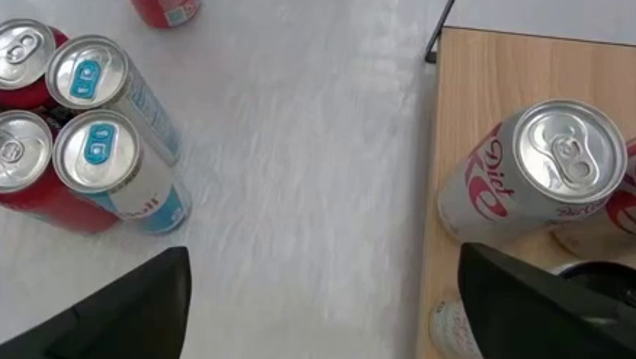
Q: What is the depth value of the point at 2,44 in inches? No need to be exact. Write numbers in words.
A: Twelve inches
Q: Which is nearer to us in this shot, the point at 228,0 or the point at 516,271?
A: The point at 516,271
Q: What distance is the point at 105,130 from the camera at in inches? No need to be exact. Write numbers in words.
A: Eleven inches
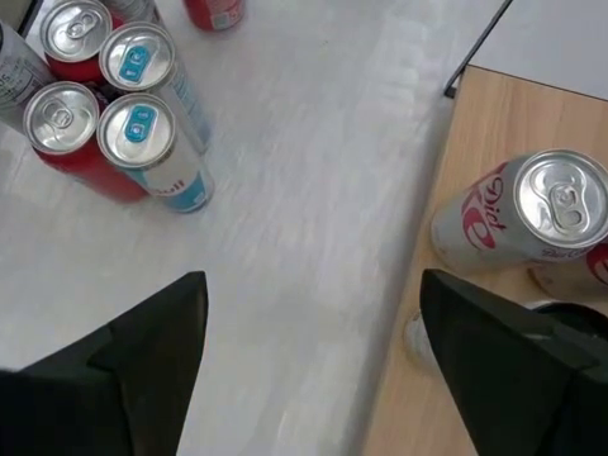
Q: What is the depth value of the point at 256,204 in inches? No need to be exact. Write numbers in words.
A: Fifteen inches
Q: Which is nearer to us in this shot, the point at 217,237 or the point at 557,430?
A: The point at 557,430
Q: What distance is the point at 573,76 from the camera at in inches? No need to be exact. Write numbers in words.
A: Seventeen inches
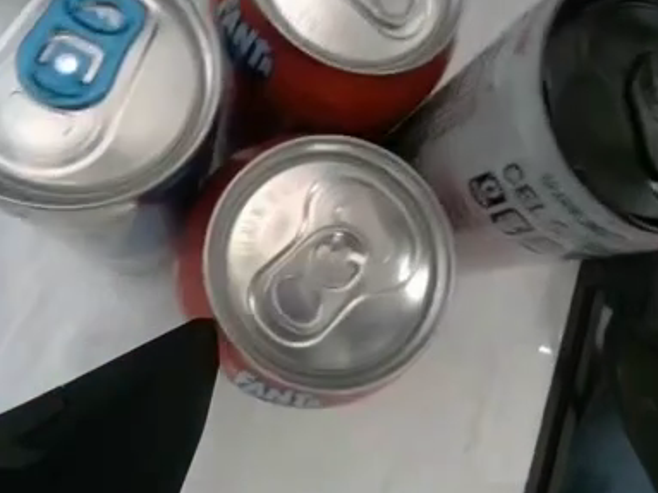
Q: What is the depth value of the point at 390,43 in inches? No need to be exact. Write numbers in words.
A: Five inches
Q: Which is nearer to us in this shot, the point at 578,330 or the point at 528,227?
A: The point at 528,227
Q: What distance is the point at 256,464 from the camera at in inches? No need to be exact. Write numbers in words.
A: Nine inches
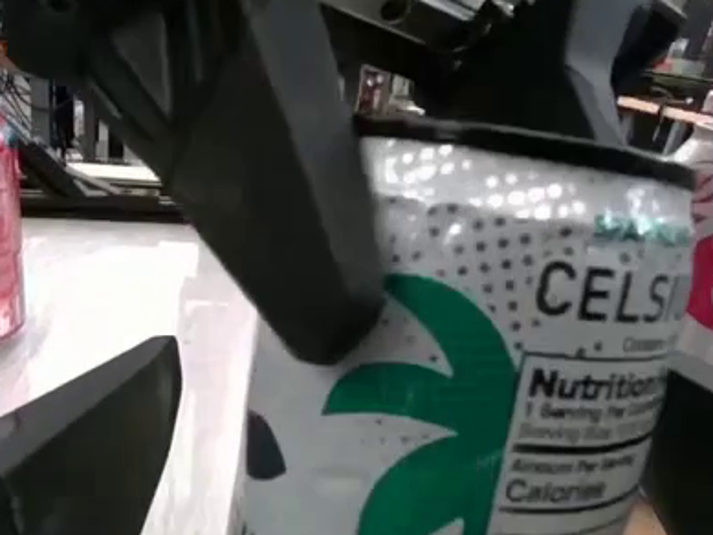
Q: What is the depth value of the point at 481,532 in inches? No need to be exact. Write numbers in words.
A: Three inches
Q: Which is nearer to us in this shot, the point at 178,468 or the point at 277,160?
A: The point at 277,160
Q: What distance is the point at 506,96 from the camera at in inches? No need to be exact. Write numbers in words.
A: Five inches
